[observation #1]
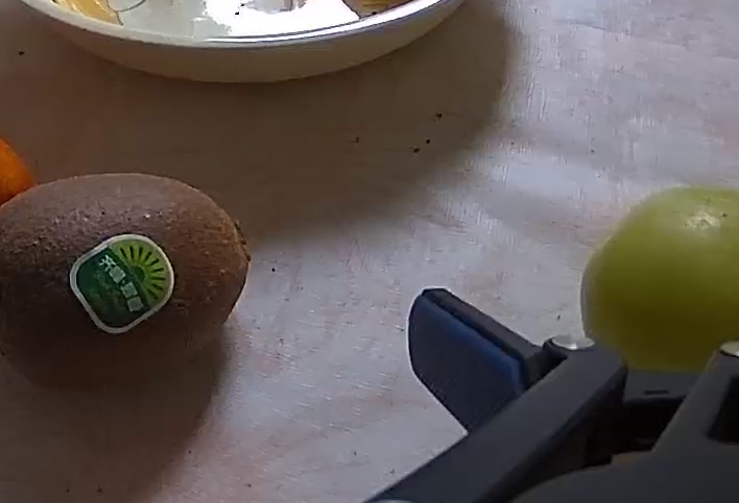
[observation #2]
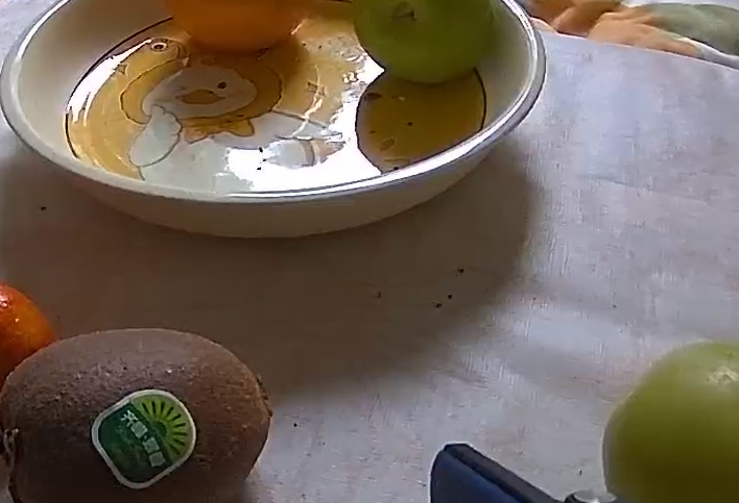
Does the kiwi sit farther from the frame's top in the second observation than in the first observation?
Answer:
yes
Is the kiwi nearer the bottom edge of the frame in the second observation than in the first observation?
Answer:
yes
